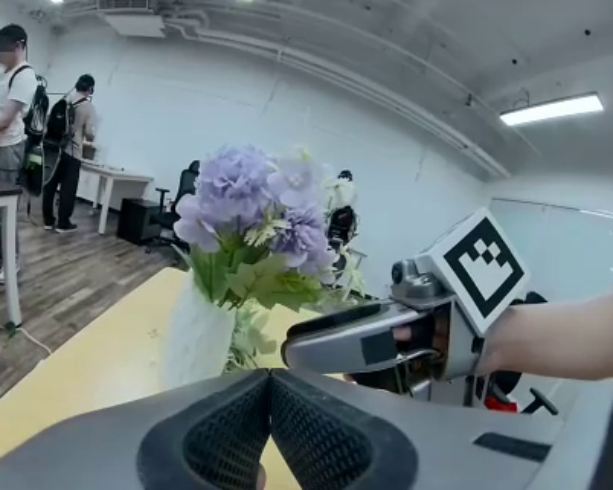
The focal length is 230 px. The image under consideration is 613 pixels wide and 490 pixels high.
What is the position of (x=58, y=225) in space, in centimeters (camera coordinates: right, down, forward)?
(-279.3, -27.7, 175.6)

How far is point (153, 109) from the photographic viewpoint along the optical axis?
290.9cm

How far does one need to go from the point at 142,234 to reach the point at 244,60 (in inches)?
120.63

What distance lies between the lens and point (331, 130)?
345.0 cm

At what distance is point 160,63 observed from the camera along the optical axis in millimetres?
2778

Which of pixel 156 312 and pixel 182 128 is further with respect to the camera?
pixel 182 128

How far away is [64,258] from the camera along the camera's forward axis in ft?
4.776

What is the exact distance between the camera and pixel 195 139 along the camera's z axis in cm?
313.0

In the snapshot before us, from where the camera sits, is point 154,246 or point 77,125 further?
point 154,246

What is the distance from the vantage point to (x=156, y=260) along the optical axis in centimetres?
224.2

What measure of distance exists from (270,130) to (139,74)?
247.5 centimetres

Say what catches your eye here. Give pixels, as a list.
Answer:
- white vase [194,335]

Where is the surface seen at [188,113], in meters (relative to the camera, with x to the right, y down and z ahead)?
(-1.750, -2.074, 3.038)

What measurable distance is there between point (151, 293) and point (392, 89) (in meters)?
4.156

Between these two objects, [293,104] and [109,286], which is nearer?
[109,286]

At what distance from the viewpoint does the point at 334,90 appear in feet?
11.023

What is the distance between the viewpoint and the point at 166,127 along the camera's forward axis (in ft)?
9.869

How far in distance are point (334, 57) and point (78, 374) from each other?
4197 millimetres
